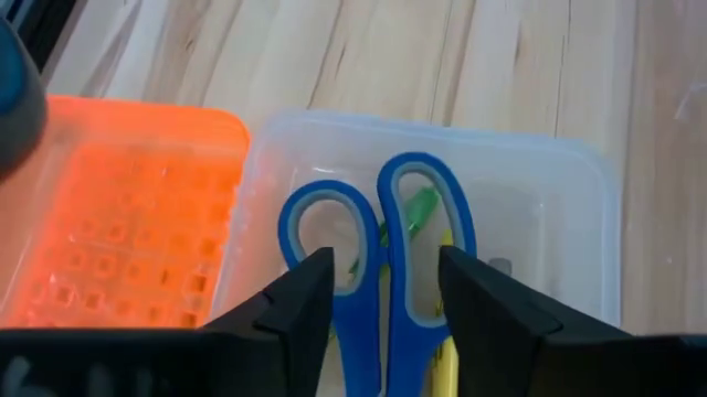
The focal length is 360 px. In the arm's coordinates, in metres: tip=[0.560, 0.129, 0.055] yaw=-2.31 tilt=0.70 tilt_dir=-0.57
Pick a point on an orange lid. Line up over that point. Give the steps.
Orange lid: pixel (111, 221)
Spot straight below the gripper: (392, 273)
Offset right in the image ≈ -0.137 m
Offset up in the image ≈ 0.031 m
Image right, in the arm's axes = (cos(yaw), sin(yaw)) = (cos(-2.31), sin(-2.31)) = (-0.674, -0.739)
Image up, in the arm's axes = (-sin(yaw), cos(yaw)) = (0.739, -0.674)
Move = offset right × image right + offset up × image up = -0.137 × (-0.674, -0.739) + 0.031 × (0.739, -0.674) = (0.115, 0.080) m
New position = tip + move = (0.560, 0.129) + (0.115, 0.080) = (0.675, 0.209) m
Length of the move = √(0.115² + 0.080²) = 0.140 m
Lined up before the move (within 0.02 m)? 0.140 ≥ 0.02, so no
